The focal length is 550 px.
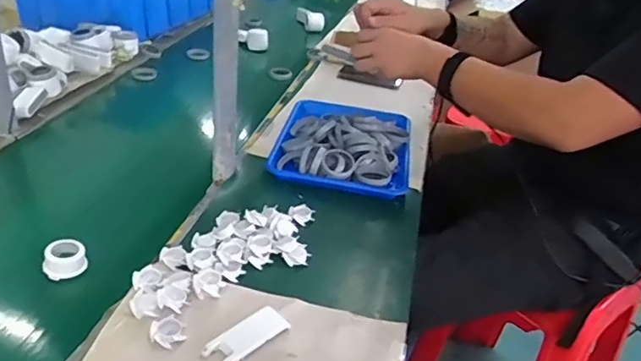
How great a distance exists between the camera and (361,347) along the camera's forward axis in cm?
64.3

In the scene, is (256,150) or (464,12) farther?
(464,12)

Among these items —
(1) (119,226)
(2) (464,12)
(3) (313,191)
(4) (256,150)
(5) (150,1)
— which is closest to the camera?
(3) (313,191)

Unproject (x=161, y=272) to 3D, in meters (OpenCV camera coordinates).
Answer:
(-0.205, 0.119, 0.696)

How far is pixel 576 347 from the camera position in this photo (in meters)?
1.051

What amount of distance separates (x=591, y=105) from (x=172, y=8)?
118.1cm

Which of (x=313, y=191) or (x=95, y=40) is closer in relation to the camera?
(x=313, y=191)

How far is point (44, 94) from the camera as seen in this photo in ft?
3.540

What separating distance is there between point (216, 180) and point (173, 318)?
1.054 feet

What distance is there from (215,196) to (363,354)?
37.7 centimetres

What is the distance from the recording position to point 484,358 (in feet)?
5.085

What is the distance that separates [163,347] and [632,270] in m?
0.799

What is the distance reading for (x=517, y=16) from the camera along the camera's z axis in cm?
107.8

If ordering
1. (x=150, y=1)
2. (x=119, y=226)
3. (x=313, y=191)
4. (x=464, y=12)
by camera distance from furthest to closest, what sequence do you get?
(x=464, y=12) → (x=150, y=1) → (x=119, y=226) → (x=313, y=191)

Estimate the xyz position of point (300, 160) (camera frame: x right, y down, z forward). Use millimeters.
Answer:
(-36, -36, 968)

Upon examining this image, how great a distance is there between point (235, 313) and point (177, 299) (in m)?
0.073

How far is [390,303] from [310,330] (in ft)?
0.380

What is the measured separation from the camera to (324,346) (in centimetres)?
63.9

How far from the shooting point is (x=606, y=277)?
0.966 metres

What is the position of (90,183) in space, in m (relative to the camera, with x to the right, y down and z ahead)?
(-0.509, 0.006, 1.187)

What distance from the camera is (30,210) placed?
103.2 cm

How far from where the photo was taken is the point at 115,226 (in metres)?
1.204
